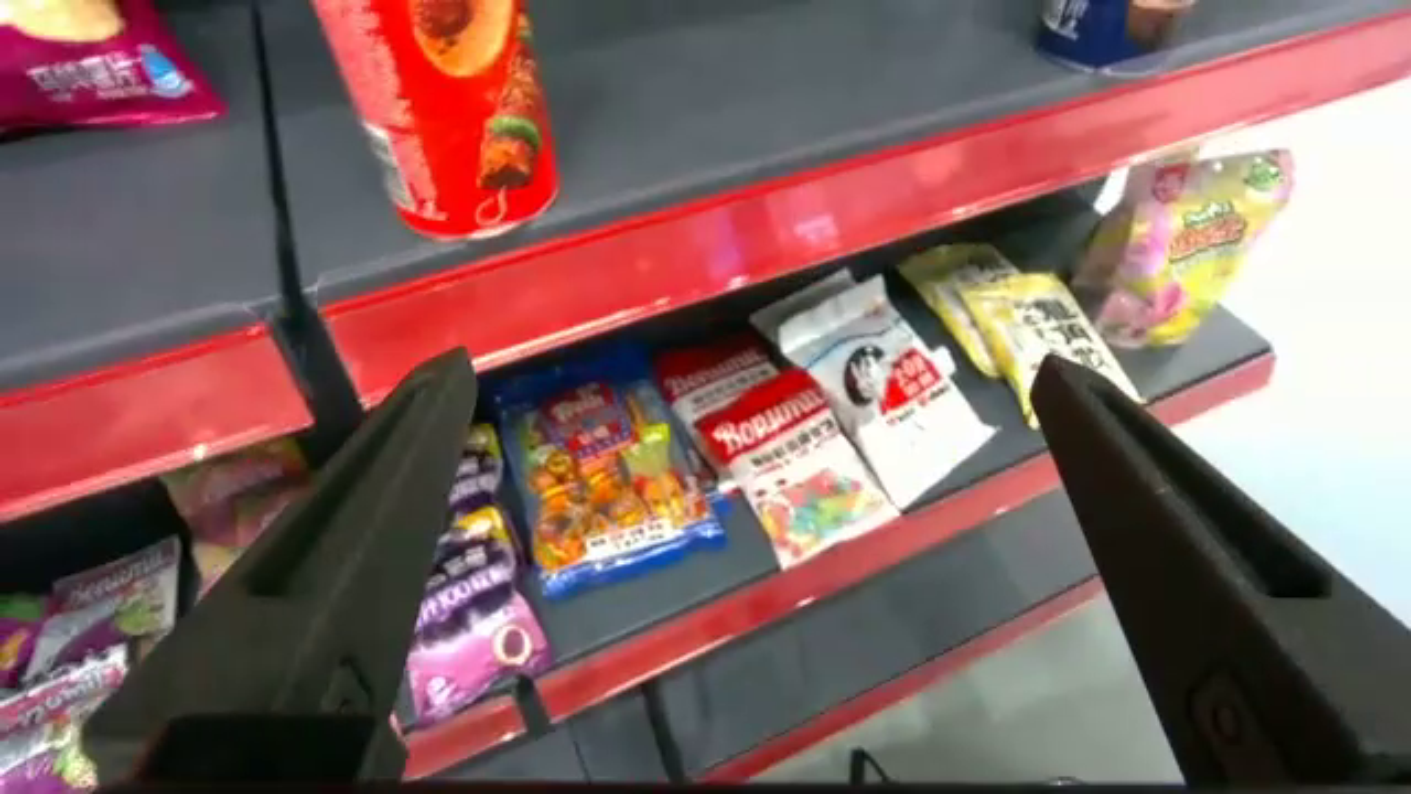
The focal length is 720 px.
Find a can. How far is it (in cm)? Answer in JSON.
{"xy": [437, 65], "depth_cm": 22.3}
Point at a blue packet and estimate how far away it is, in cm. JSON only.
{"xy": [620, 499], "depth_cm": 63.5}
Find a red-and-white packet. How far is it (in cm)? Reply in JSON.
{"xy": [801, 473], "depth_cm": 65.9}
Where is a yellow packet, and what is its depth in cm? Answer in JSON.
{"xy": [1030, 320], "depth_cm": 79.6}
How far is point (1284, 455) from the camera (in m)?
1.425
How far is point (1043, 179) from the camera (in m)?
0.339
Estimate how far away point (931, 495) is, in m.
0.677
